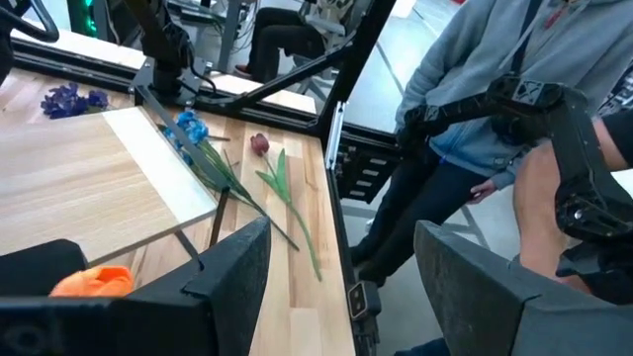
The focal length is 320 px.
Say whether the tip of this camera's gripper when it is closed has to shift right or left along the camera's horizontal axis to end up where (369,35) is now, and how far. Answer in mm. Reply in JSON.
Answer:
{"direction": "right", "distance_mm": 88}

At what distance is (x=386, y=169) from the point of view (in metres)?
0.873

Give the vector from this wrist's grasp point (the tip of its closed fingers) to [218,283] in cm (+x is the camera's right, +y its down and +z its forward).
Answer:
(-3.1, 0.2, -4.4)

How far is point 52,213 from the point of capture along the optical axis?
0.293m

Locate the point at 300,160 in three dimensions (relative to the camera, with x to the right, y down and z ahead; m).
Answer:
(-0.040, -0.044, 0.708)

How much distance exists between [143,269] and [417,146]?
689 mm

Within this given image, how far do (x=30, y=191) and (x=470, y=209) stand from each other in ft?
8.351

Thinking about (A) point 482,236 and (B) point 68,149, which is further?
(A) point 482,236

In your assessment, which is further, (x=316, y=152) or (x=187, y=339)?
(x=316, y=152)

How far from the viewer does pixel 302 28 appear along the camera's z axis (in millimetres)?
1966

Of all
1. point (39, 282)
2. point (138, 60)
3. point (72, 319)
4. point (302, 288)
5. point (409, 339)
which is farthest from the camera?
point (409, 339)

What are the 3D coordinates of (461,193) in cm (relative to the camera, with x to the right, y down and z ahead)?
(39.7, 3.5, 88.6)

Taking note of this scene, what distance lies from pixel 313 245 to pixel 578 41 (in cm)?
61.3

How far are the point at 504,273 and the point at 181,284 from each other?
0.068 metres

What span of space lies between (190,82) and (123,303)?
28.92 inches

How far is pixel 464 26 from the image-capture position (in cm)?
69.8

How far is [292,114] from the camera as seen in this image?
79.0 cm

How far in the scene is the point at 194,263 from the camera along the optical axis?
7.2 centimetres

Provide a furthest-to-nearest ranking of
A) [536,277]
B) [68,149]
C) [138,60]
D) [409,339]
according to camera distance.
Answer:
[409,339], [138,60], [68,149], [536,277]

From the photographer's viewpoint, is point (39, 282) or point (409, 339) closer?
point (39, 282)

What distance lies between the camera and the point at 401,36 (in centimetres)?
474.8

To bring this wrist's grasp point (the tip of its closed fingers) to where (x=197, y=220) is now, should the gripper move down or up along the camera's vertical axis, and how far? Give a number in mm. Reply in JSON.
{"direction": "down", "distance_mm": 24}

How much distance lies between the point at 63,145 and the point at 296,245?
346 millimetres

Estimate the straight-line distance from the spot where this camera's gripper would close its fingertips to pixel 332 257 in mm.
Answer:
462

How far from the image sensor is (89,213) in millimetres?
305

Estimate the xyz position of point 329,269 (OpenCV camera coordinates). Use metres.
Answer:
(0.019, 0.149, 0.537)

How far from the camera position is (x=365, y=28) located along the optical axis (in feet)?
1.989
